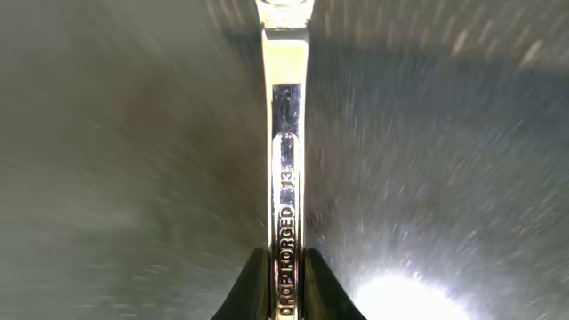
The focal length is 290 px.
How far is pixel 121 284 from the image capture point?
0.229m

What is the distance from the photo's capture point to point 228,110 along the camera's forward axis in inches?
10.29

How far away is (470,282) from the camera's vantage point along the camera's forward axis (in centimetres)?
21.0

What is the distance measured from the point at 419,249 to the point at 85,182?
28.5 centimetres

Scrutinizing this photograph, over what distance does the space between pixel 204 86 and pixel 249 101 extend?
1.85 inches

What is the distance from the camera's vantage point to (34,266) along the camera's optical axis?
0.238 metres

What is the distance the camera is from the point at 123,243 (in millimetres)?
238

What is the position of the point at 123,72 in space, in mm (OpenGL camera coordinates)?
(-153, 87, -281)

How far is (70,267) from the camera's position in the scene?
9.28 inches

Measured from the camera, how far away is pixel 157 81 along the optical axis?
0.276 m

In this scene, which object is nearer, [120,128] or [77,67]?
[120,128]

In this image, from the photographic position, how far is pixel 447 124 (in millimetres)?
240

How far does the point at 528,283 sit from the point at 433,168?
102 millimetres

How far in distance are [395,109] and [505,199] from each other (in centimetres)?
10.9

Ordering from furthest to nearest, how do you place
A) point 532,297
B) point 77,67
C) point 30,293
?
point 77,67
point 30,293
point 532,297

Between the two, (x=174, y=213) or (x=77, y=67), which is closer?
(x=174, y=213)

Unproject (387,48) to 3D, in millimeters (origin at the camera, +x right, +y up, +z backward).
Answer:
(95, 98, -251)
